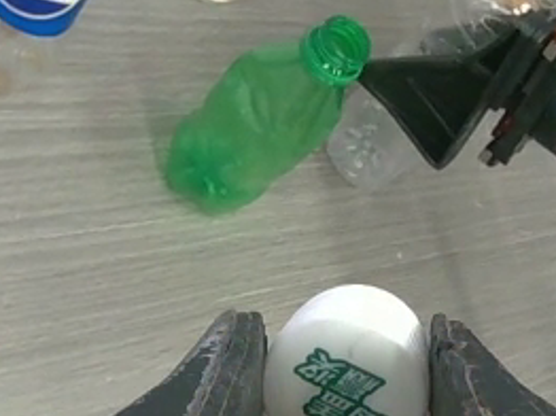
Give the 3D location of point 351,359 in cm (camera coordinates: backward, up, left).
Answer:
(-13.5, -2.5, -1.2)

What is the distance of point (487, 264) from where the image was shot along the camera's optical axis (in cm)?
60.3

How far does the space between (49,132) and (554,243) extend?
15.59 inches

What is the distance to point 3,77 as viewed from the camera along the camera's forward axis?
45.0cm

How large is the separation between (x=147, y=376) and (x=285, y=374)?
319 millimetres

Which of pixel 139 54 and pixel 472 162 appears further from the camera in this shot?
pixel 472 162

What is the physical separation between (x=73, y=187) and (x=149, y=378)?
0.111 m

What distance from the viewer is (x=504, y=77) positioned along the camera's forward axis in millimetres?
414

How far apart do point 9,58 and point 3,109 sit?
40 mm

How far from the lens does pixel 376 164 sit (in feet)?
1.827

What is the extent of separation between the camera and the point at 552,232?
655mm

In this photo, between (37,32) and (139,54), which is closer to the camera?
(37,32)

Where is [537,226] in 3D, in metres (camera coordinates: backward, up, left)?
(-0.648, -0.014, -0.208)

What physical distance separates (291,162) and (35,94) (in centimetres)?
15.0

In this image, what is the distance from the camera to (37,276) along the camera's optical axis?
43.6cm

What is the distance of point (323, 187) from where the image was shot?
553 mm

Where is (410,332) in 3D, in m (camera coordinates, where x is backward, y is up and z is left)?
(-0.136, -0.021, -0.022)

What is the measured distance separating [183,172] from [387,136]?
0.482 feet

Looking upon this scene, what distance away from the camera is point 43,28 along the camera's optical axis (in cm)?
40.8

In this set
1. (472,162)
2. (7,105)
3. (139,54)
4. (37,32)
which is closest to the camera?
(37,32)

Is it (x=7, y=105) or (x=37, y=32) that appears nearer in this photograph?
(x=37, y=32)

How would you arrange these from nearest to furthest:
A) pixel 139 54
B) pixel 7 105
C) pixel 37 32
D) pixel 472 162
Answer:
pixel 37 32, pixel 7 105, pixel 139 54, pixel 472 162

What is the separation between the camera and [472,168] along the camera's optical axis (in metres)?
0.634
